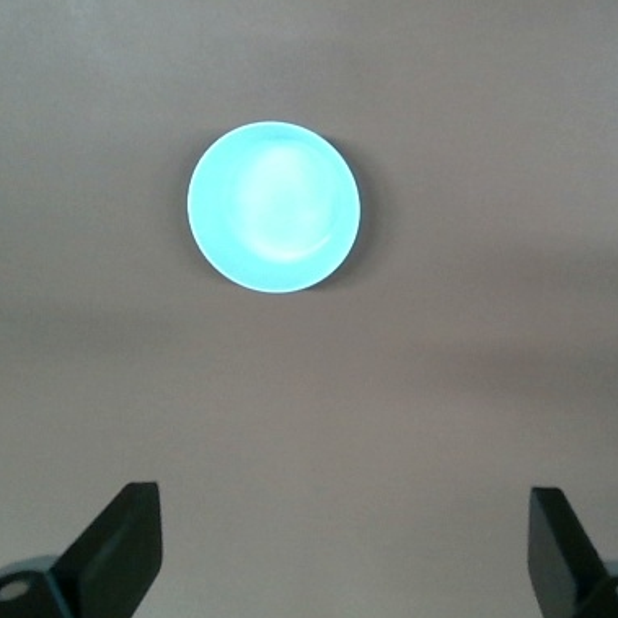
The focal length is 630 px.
Operator: Could you tell me the width of the sky blue bowl seen at 274,194 in cm? Round it.
Robot: Around 12 centimetres
